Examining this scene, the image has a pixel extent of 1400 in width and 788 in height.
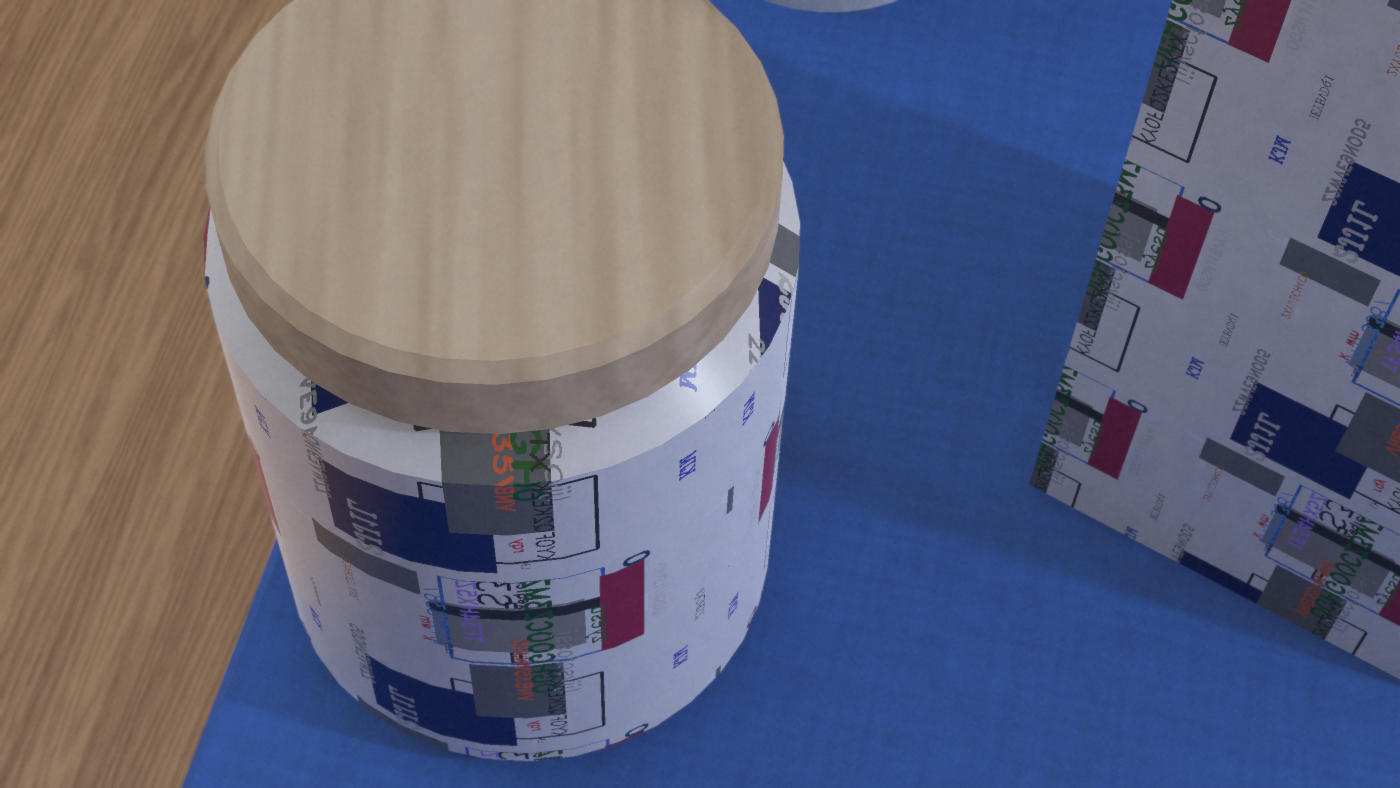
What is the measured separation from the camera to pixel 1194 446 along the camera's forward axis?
0.342 meters

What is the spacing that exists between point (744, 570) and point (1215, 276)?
81 millimetres

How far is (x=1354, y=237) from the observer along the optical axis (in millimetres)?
289

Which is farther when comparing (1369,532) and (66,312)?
(66,312)

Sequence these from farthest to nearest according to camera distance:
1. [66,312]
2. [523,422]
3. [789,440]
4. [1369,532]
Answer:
[66,312] → [789,440] → [1369,532] → [523,422]

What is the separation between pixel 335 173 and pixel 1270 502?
0.158 meters

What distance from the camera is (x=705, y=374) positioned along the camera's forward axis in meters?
0.276

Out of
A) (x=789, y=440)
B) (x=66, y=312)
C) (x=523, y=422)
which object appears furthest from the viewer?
(x=66, y=312)

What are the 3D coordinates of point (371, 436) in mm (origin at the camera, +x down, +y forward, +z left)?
(5, 271, 40)

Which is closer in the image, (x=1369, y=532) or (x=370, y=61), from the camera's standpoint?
(x=370, y=61)

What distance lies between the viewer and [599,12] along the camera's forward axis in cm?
28.5

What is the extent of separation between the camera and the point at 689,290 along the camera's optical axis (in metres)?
0.262

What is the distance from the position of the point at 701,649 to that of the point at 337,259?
100 millimetres

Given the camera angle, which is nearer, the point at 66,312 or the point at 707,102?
the point at 707,102

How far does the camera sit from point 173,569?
3.876 feet

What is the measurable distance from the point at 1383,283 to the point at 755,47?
167 millimetres

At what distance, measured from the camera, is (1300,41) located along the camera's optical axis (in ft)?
0.881

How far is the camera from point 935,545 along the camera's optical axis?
1.216 ft

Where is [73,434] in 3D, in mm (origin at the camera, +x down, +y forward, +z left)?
(23, 1225, 348)

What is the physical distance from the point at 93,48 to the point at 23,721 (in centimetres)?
45.6

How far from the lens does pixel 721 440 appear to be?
0.286 meters

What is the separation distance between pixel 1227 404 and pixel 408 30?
134 millimetres

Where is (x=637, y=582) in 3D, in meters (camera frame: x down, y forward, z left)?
(0.026, 0.301, 0.009)
